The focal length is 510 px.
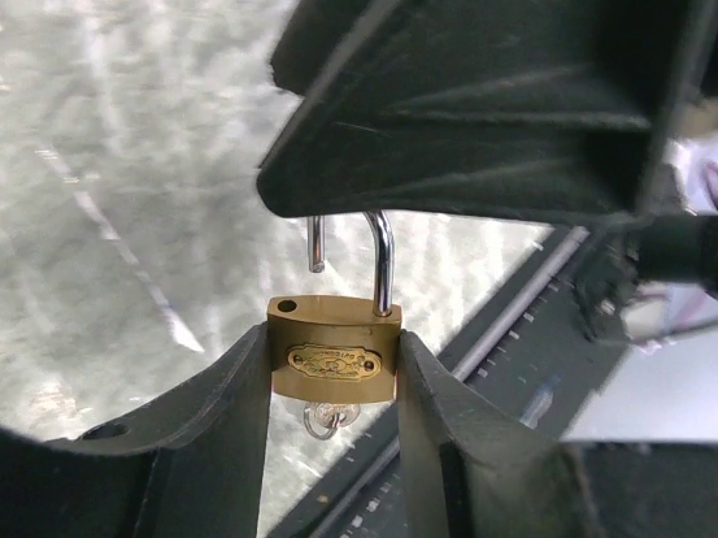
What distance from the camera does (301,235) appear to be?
0.884ft

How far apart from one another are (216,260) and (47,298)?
72mm

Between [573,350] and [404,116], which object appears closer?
[404,116]

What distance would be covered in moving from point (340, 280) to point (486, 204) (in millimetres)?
185

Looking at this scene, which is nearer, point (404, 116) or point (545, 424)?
point (404, 116)

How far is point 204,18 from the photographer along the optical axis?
23.5 centimetres

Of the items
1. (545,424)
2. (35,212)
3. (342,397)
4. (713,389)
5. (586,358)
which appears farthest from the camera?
(713,389)

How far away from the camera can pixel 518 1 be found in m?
0.078

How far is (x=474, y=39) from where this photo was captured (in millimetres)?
83

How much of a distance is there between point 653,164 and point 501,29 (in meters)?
0.034

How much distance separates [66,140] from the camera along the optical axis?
0.671 ft

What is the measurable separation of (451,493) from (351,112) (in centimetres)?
6.6

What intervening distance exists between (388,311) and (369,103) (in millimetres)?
63

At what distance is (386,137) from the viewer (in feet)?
0.322

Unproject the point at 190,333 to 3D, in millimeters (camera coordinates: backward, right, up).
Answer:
(-237, -79, -30)

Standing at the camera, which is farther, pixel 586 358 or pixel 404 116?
pixel 586 358

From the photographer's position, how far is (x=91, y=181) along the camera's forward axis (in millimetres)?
210

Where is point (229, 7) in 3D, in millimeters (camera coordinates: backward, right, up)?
(-241, -61, 123)

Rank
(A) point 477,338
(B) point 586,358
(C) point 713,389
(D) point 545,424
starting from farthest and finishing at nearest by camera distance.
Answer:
(C) point 713,389 → (B) point 586,358 → (D) point 545,424 → (A) point 477,338

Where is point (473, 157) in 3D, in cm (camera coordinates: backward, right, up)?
(-10.3, 2.3, 2.2)

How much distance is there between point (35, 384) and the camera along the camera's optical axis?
201mm

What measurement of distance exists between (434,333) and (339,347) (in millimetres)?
199

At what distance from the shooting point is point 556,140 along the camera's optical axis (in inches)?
3.91
